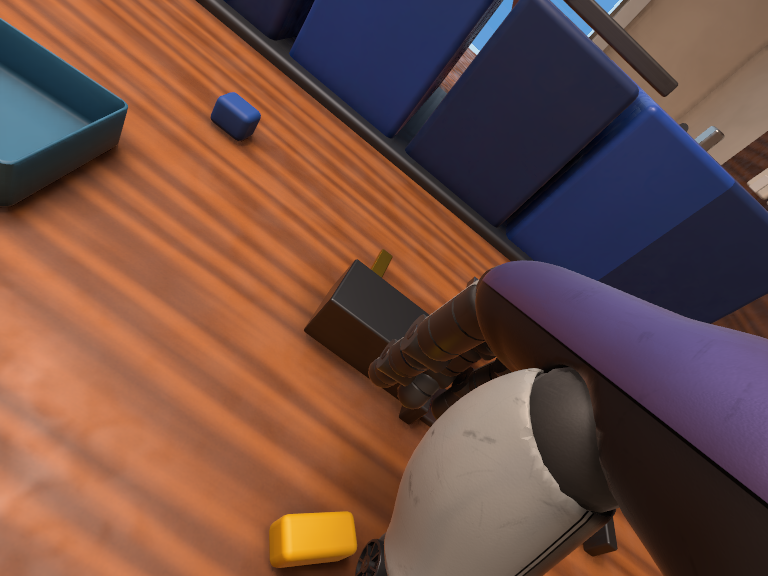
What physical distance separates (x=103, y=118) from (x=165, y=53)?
0.27m

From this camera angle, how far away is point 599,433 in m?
0.11

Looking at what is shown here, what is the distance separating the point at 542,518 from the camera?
0.378 ft

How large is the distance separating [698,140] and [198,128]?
151.0 cm

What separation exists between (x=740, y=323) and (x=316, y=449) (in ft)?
5.20

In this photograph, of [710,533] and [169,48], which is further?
[169,48]

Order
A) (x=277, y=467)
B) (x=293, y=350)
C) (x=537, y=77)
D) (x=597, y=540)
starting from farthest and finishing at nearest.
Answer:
(x=537, y=77)
(x=597, y=540)
(x=293, y=350)
(x=277, y=467)

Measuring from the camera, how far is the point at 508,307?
171 millimetres

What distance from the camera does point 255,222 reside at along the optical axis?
516mm

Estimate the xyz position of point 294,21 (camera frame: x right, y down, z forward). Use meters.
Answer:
(-0.165, -0.490, 0.817)

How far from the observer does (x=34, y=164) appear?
351mm

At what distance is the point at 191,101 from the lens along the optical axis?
0.58 m

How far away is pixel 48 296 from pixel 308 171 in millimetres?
384

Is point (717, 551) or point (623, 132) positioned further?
point (623, 132)

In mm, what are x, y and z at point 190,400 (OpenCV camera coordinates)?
(-153, 89, 350)

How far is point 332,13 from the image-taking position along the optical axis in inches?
29.19

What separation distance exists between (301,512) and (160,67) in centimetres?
57.5

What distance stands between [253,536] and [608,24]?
151.6 cm

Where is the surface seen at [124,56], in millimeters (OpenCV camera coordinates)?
(-326, -291, 559)

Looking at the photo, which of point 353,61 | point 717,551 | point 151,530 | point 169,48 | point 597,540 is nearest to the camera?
point 717,551

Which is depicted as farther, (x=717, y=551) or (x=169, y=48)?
(x=169, y=48)

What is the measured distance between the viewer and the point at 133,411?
0.32m

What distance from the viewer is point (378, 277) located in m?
0.49
